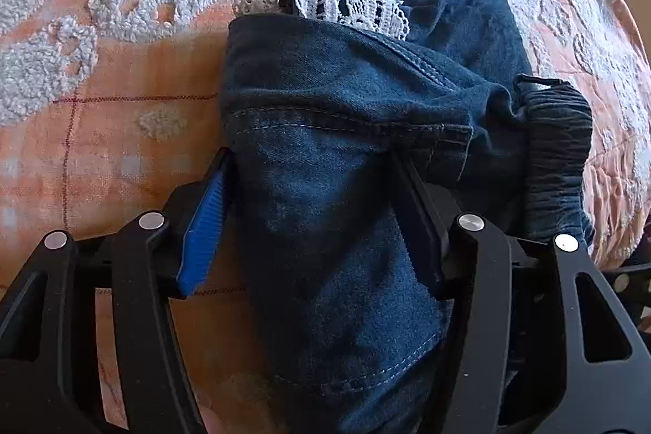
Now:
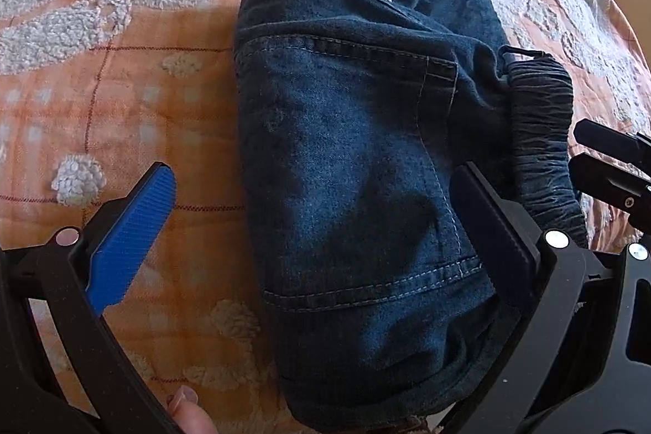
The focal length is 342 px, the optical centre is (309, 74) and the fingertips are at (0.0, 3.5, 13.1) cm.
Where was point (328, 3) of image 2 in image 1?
[333, 56]
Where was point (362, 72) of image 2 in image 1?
[370, 147]
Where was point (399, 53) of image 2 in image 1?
[412, 127]
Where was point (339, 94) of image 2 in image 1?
[345, 177]
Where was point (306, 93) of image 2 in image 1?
[309, 183]
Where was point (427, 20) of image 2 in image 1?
[444, 64]
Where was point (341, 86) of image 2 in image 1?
[347, 166]
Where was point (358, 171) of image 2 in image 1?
[368, 257]
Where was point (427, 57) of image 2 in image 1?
[442, 125]
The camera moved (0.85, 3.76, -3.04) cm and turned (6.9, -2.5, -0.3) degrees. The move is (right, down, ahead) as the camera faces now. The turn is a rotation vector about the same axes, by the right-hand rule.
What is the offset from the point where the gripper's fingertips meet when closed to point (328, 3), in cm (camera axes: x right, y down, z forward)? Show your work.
Match in image 1: (333, 56)
Lens distortion: small
Without the rotation = (333, 56) rotated by (-6.9, 2.5, 0.3) degrees = (348, 97)
Parallax in y = 97 - 3 = 94 px
Pixels from centre = 97 - 74 = 23 px
Depth = (focal length * move down - pixels from centre * move ahead) / parallax = (342 * 3.76 - 23 * (-3.04)) / 94 = (1285.92 - (-69.92)) / 94 = 1355.84 / 94 = 14.4 cm
Right of the camera = (x - centre x) * depth / focal length = (328 - 309) * 14.4 / 342 = 0.8 cm
Down from the camera = (y - centre y) * depth / focal length = (3 - 74) * 14.4 / 342 = -3.0 cm
From the fingertips = (right, down, depth) - fingertips = (0.8, -3.0, 14.4) - (0.0, 3.5, 13.1) = (0.8, -6.5, 1.3) cm
Between the fingers? no
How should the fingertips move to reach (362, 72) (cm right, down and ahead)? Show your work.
Match in image 1: (370, 147)
Lens distortion: small
Without the rotation = (370, 147) rotated by (-6.9, 2.5, 0.3) degrees = (387, 193)
Parallax in y = 193 - 72 = 121 px
Pixels from centre = 193 - 74 = 119 px
Depth = (focal length * move down - pixels from centre * move ahead) / parallax = (342 * 3.76 - 119 * (-3.04)) / 121 = (1285.92 - (-361.76)) / 121 = 1647.68 / 121 = 13.6 cm
Right of the camera = (x - centre x) * depth / focal length = (362 - 309) * 13.6 / 342 = 2.1 cm
Down from the camera = (y - centre y) * depth / focal length = (72 - 74) * 13.6 / 342 = -0.1 cm
From the fingertips = (right, down, depth) - fingertips = (2.1, -0.1, 13.6) - (0.0, 3.5, 13.1) = (2.1, -3.6, 0.5) cm
Between the fingers? no
